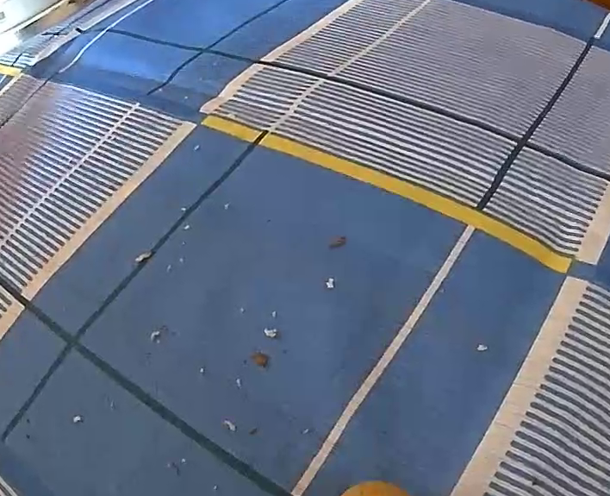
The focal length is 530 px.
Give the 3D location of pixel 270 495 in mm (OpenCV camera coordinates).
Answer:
(-10, 65, 130)

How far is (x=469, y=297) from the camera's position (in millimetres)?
159

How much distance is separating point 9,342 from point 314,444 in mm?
125

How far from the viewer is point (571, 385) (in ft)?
0.44

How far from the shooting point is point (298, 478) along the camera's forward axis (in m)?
0.13

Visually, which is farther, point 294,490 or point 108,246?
point 108,246

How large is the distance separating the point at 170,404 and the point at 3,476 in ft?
0.22

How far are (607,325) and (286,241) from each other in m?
0.11

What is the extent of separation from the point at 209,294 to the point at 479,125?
12.5cm

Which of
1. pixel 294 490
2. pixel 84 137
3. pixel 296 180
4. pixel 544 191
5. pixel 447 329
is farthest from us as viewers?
pixel 84 137

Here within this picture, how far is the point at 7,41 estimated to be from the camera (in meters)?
0.37

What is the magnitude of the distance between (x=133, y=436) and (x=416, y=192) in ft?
0.41

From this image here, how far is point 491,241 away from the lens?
0.17 metres

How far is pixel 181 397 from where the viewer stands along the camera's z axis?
15.3cm

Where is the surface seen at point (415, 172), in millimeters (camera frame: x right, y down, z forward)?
(40, -29, 195)

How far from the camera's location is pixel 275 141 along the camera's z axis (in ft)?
0.72

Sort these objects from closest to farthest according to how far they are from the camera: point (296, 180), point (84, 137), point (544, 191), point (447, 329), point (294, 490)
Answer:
point (294, 490) → point (447, 329) → point (544, 191) → point (296, 180) → point (84, 137)

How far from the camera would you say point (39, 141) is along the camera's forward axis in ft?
0.84

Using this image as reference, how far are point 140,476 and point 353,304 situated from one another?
0.273 ft

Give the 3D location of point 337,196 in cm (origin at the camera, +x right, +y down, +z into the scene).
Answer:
(1.1, -1.9, 19.3)

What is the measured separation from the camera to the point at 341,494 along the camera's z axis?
117 millimetres

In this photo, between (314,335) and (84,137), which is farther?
(84,137)

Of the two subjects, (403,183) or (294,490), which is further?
(403,183)
